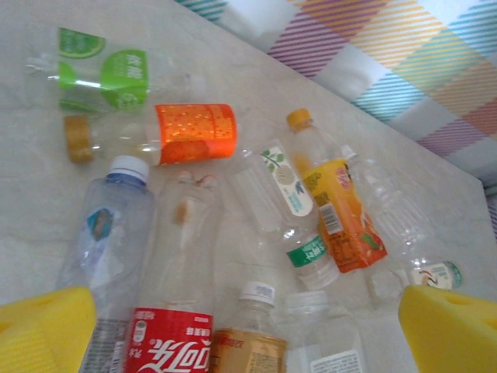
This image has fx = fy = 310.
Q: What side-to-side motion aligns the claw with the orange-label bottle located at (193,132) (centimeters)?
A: Left 4.6 centimeters
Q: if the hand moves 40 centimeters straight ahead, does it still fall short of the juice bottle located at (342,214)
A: No
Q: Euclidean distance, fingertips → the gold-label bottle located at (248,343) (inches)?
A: Around 6.4 inches
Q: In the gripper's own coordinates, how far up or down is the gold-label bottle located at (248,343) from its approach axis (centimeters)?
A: Down 13.6 centimeters
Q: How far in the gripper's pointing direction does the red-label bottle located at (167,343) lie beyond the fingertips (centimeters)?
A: Around 6.9 centimeters
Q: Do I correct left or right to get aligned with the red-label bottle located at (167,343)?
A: Left
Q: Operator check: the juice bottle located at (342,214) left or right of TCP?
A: Right
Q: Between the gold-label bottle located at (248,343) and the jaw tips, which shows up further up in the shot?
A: The jaw tips
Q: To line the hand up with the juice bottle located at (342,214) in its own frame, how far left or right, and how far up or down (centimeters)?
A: Right 11.0 centimeters, then down 10.4 centimeters
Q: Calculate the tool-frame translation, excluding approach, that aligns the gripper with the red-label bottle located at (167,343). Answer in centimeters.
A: Left 5.2 centimeters, then down 11.1 centimeters
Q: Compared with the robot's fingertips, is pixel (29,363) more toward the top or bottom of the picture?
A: Bottom
